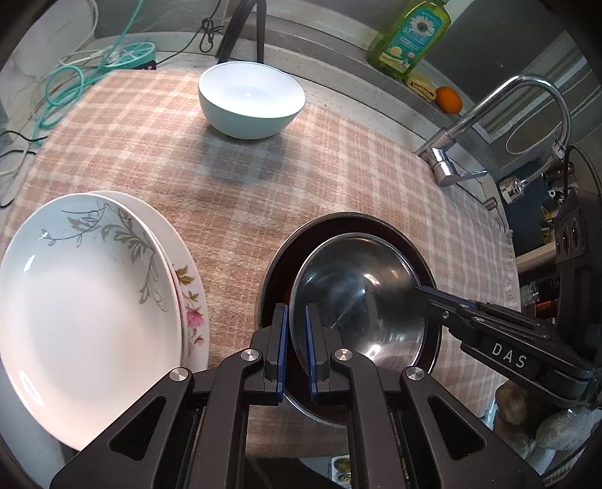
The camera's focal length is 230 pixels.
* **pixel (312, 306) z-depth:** 112 millimetres
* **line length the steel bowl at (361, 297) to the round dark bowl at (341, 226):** 56 millimetres
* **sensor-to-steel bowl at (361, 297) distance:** 163 millimetres
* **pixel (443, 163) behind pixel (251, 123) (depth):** 135 millimetres
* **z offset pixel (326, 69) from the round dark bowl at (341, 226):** 197 millimetres
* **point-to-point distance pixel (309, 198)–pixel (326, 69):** 323 millimetres
